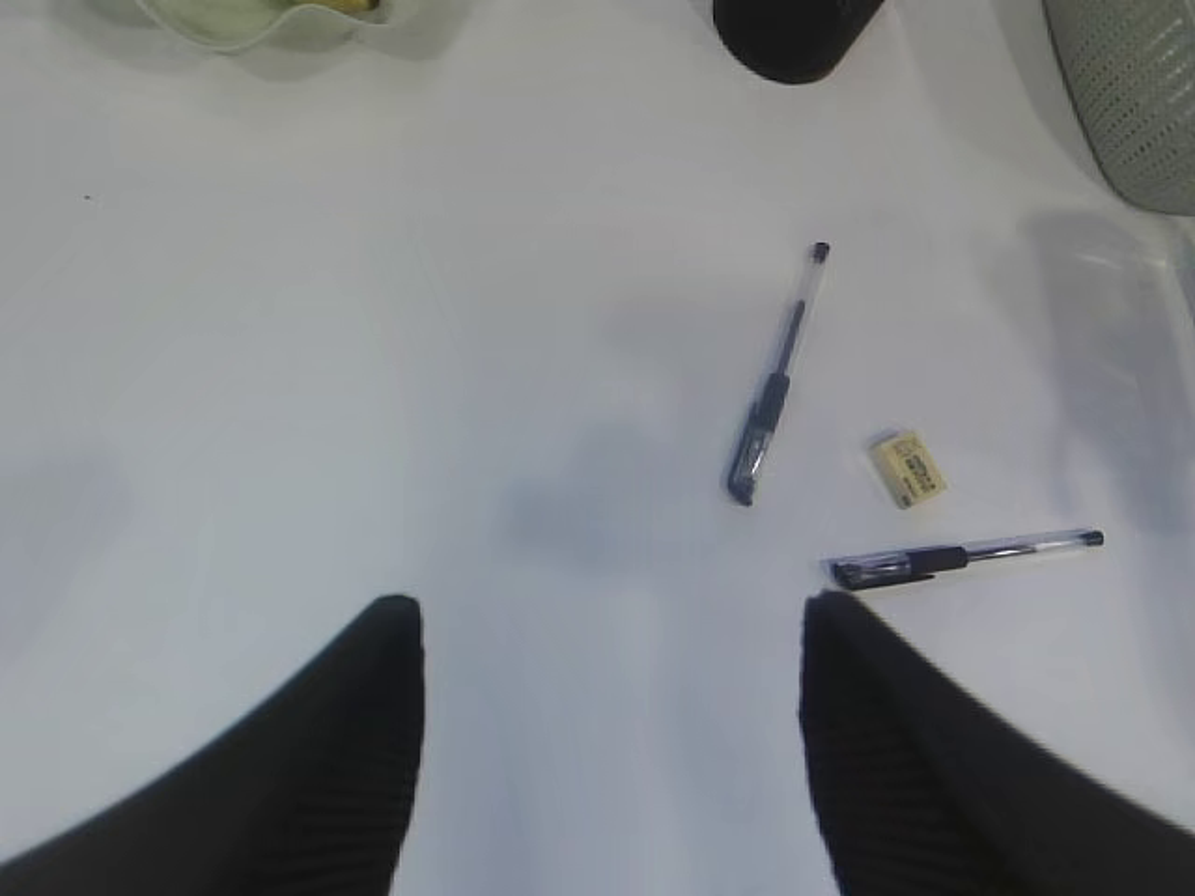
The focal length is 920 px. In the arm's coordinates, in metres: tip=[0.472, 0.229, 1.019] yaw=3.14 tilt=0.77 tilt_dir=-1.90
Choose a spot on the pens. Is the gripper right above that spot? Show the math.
Pens: at (770, 383)
Where the gripper would land: (405, 720)
Error right in the image ~ 0.155 m
Error up in the image ~ 0.152 m
Image right, in the arm's axes = (cos(yaw), sin(yaw)) = (cos(3.14), sin(3.14)) = (-1.000, 0.002)
Image up, in the arm's axes = (-sin(yaw), cos(yaw)) = (-0.002, -1.000)
Move = error right * image right + error up * image up = 0.155 * (-1.000, 0.002) + 0.152 * (-0.002, -1.000) = (-0.155, -0.152) m
Goal = tip + move = (0.472, 0.229) + (-0.155, -0.152) = (0.317, 0.077) m
Distance to move = sqrt((-0.155)**2 + (-0.152)**2) = 0.217 m
Lined up (within 0.02 m)? 0.217 >= 0.02, so no
